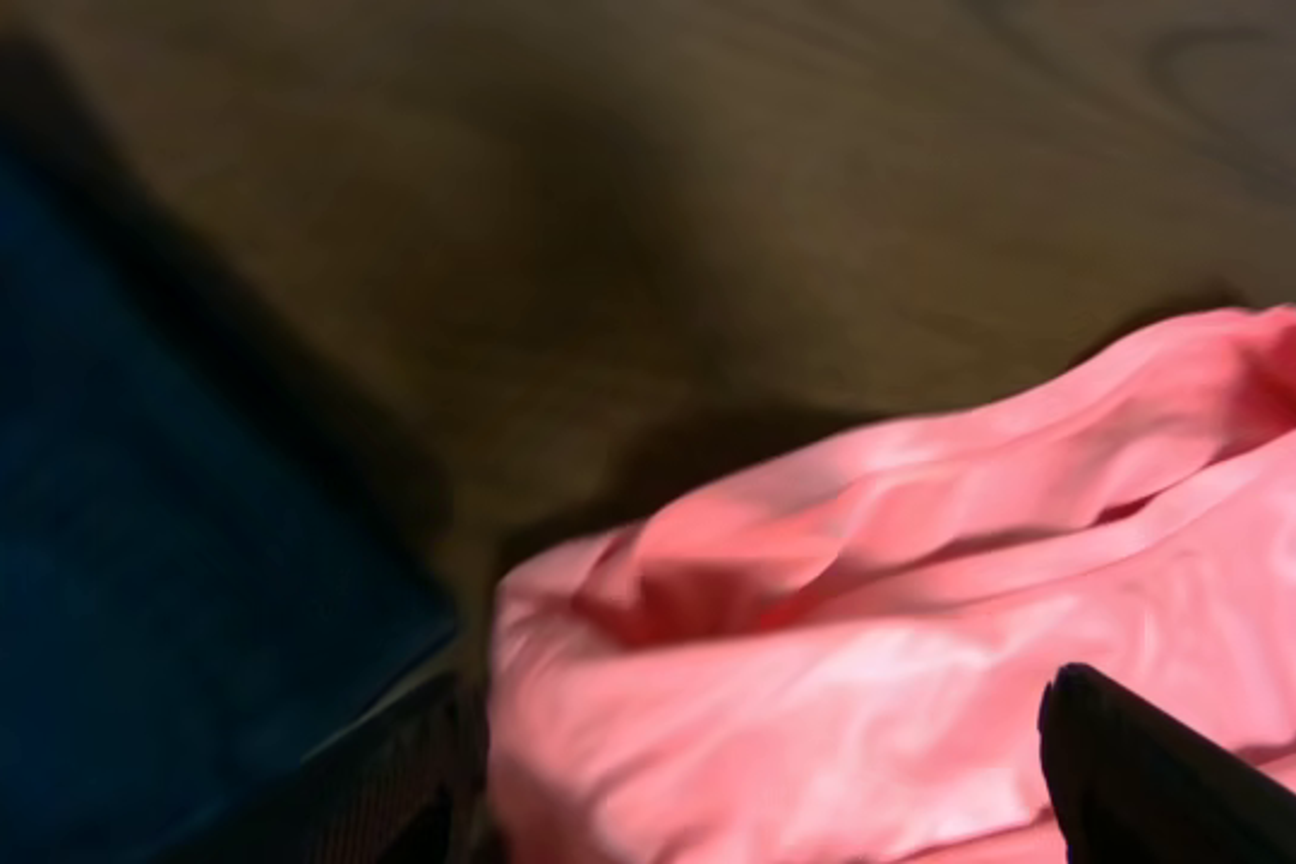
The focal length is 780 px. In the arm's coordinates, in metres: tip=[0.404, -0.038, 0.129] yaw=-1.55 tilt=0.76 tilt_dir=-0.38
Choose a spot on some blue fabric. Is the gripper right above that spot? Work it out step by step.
Blue fabric: at (214, 615)
Going straight down, the gripper lands at: (604, 658)
Offset right in the image ≈ -0.081 m
Offset up in the image ≈ 0.011 m
Image right, in the arm's axes = (cos(yaw), sin(yaw)) = (cos(-1.55), sin(-1.55)) = (0.021, -1.000)
Image up, in the arm's axes = (-sin(yaw), cos(yaw)) = (1.000, 0.021)
Move = offset right × image right + offset up × image up = -0.081 × (0.021, -1.000) + 0.011 × (1.000, 0.021) = (0.009, 0.081) m
Target = tip + move = (0.404, -0.038) + (0.009, 0.081) = (0.413, 0.043) m
Distance to move = √(0.009² + 0.081²) = 0.081 m
Lined up (within 0.02 m)? 0.081 ≥ 0.02, so no
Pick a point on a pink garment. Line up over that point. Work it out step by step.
Pink garment: at (1218, 519)
Going straight down, the gripper lands at: (604, 658)
Offset right in the image ≈ 0.244 m
Offset up in the image ≈ 0.050 m
Image right, in the arm's axes = (cos(yaw), sin(yaw)) = (cos(-1.55), sin(-1.55)) = (0.021, -1.000)
Image up, in the arm's axes = (-sin(yaw), cos(yaw)) = (1.000, 0.021)
Move = offset right × image right + offset up × image up = 0.244 × (0.021, -1.000) + 0.050 × (1.000, 0.021) = (0.055, -0.243) m
Target = tip + move = (0.404, -0.038) + (0.055, -0.243) = (0.459, -0.281) m
Distance to move = √(0.055² + (-0.243)²) = 0.249 m
Lined up to begin with (within 0.02 m)? 0.249 ≥ 0.02, so no
